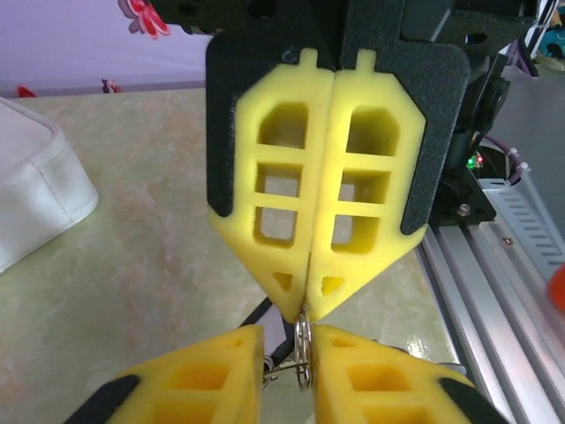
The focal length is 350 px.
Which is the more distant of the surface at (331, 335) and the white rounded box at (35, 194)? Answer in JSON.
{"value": "white rounded box at (35, 194)"}
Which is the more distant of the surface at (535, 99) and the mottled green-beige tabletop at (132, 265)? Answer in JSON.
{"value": "surface at (535, 99)"}
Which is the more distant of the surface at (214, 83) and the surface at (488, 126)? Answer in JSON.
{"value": "surface at (488, 126)"}
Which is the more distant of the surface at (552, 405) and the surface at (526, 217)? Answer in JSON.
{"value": "surface at (526, 217)"}
